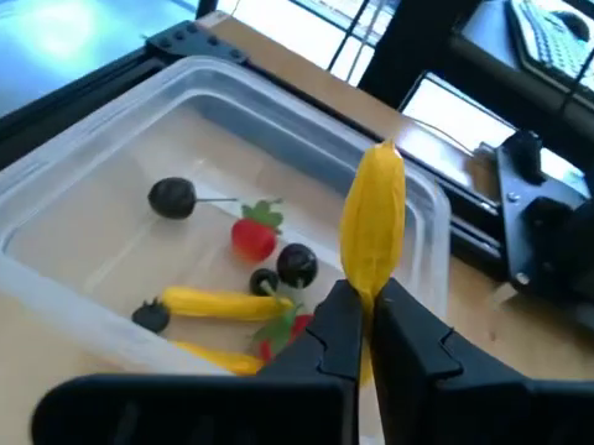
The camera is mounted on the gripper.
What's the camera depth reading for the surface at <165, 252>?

approximately 221 millimetres

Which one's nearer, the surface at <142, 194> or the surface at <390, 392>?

the surface at <390, 392>

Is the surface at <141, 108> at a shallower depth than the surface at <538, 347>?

yes

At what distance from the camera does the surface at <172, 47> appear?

approximately 307 millimetres

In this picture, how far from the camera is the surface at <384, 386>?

approximately 76 millimetres

